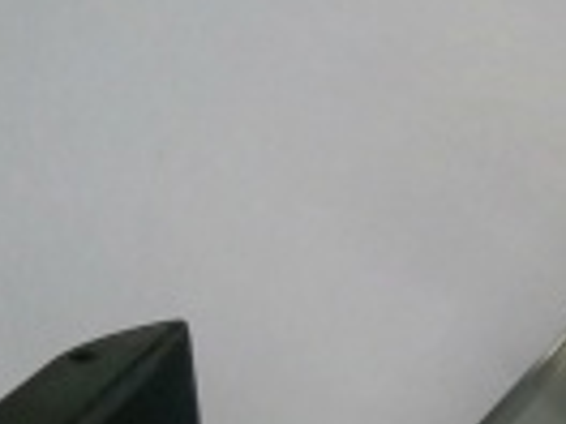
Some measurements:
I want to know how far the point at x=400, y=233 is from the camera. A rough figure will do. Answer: 20 cm
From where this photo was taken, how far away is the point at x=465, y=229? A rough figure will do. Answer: 19 cm
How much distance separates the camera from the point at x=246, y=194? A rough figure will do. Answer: 22 cm
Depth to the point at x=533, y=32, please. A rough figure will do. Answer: 21 cm
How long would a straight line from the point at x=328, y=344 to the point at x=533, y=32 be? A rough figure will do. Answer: 8 cm
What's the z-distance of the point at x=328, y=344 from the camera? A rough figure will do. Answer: 19 cm
